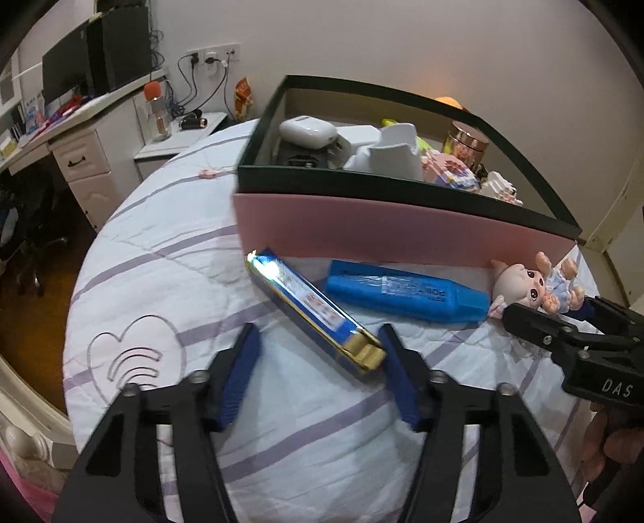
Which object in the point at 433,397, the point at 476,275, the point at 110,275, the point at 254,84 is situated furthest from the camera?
the point at 254,84

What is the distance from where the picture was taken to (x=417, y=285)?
0.420ft

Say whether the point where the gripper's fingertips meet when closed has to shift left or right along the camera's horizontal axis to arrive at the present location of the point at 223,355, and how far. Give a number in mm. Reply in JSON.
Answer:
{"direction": "left", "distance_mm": 36}

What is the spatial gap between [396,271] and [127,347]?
0.15 metres

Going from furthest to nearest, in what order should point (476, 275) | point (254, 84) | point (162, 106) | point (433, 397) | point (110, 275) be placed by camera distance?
point (254, 84)
point (162, 106)
point (476, 275)
point (110, 275)
point (433, 397)

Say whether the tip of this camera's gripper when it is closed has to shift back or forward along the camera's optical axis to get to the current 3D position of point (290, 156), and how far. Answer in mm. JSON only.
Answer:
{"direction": "forward", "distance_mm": 50}

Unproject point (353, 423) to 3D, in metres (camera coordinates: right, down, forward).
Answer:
(0.017, 0.070, 0.092)

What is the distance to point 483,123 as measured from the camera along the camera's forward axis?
0.25 meters

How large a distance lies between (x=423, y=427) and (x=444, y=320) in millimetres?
76

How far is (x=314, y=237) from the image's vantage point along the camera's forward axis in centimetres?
13.3

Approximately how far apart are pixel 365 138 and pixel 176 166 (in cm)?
17.7

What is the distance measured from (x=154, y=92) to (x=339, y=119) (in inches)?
32.77

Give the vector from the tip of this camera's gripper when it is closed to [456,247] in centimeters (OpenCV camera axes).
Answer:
(8.9, -4.6, 0.8)

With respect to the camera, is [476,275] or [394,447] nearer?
[394,447]

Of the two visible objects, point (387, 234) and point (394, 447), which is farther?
point (387, 234)

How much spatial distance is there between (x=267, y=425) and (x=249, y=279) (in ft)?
0.25

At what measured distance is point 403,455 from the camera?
8.3 cm

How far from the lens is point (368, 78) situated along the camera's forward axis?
2.731 feet

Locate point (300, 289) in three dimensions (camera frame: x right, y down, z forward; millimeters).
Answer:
(-7, 12, 115)

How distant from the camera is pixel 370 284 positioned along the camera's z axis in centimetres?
12.7

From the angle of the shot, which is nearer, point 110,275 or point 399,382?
point 399,382

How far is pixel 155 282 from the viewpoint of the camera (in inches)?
4.79

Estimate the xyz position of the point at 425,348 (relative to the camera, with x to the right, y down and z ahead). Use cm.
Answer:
(5.8, 4.5, 11.8)

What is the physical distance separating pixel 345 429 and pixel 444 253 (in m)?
0.12

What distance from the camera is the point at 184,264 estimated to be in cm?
13.1

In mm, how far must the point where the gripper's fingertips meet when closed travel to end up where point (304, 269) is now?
34

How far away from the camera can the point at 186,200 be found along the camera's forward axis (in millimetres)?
164
